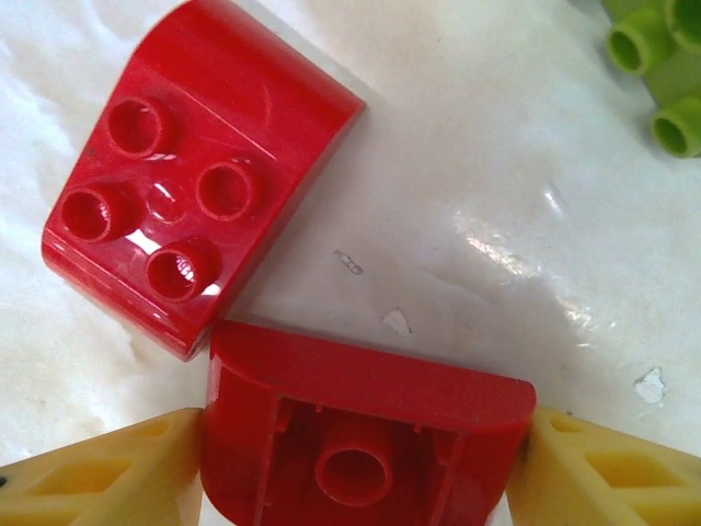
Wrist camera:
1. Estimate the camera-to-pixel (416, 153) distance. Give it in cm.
Somewhere near 8.3cm.
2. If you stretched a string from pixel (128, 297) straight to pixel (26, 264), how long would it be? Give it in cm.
approx 3.8cm
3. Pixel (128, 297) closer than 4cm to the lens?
No
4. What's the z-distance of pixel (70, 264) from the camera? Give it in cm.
Depth: 7.6cm.
